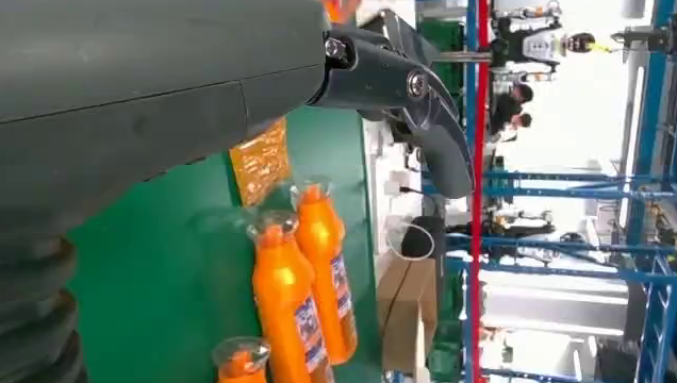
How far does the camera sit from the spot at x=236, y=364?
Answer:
48.8 cm
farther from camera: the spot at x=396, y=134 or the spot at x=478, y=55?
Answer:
the spot at x=478, y=55
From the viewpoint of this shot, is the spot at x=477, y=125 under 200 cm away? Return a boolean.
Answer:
false
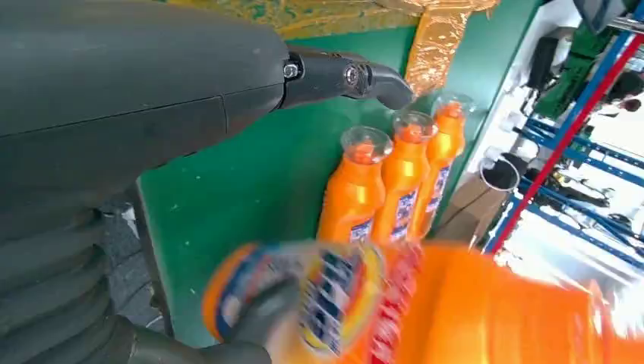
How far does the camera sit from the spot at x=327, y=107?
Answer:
35.4 cm
